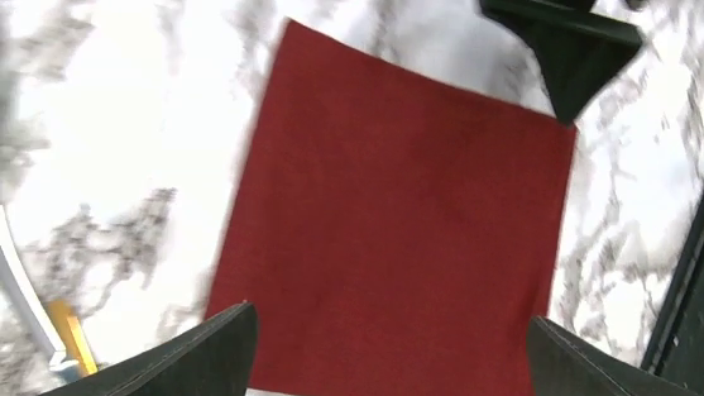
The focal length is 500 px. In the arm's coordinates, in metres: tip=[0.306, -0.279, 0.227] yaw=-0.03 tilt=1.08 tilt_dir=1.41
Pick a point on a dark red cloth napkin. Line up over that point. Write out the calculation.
Dark red cloth napkin: at (392, 241)
Where the gripper would land: (330, 348)
Gap right in the picture ≈ 0.043 m
Gap up in the picture ≈ 0.077 m
Picture right, in the arm's axes = (cos(yaw), sin(yaw)) = (cos(-0.03), sin(-0.03)) = (1.000, -0.030)
Picture up, in the arm's axes = (-sin(yaw), cos(yaw)) = (0.030, 1.000)
Move = gap right × picture right + gap up × picture up = 0.043 × (1.000, -0.030) + 0.077 × (0.030, 1.000) = (0.045, 0.076) m
Goal = tip + move = (0.306, -0.279) + (0.045, 0.076) = (0.351, -0.203) m
Distance to move = √(0.045² + 0.076²) = 0.088 m
Already lined up (within 0.02 m)? 0.088 ≥ 0.02, so no
